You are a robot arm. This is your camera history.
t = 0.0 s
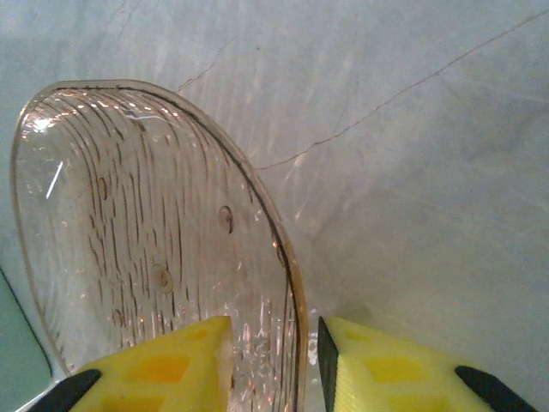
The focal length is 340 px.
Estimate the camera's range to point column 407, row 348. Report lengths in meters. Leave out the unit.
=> 0.071
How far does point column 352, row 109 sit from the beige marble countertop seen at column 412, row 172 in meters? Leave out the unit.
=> 0.020
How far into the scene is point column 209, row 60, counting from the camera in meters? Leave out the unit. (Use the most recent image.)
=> 0.098
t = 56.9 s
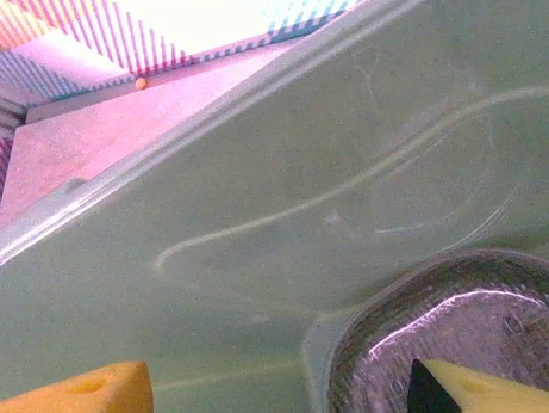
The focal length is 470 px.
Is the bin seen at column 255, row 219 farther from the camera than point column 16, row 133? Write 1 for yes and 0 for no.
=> 0
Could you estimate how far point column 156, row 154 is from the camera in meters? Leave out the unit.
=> 0.114
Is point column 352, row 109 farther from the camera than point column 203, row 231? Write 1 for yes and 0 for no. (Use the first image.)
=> 0
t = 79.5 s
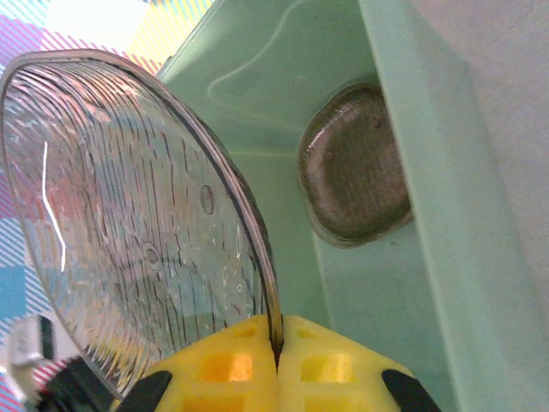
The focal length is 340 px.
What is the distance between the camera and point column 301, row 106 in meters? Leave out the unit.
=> 0.326
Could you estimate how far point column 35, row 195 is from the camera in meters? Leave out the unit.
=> 0.175
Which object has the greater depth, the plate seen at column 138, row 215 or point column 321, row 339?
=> plate seen at column 138, row 215
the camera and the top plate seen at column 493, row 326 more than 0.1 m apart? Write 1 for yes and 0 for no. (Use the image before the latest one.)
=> 1
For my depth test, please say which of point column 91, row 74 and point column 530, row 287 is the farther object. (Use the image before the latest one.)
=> point column 91, row 74
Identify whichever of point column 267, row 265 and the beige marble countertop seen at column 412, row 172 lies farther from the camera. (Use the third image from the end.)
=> point column 267, row 265
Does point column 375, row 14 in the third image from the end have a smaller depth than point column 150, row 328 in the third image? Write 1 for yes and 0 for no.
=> 1
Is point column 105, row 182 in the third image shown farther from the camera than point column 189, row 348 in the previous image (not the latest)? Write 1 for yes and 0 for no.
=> 0
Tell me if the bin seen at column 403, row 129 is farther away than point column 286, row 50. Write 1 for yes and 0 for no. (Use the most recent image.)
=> 0
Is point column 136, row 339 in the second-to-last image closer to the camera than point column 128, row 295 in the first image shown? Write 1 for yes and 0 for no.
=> 0
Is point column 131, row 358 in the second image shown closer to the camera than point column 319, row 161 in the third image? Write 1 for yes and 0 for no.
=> 1
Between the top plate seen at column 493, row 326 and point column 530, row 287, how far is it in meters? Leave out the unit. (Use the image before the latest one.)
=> 0.026
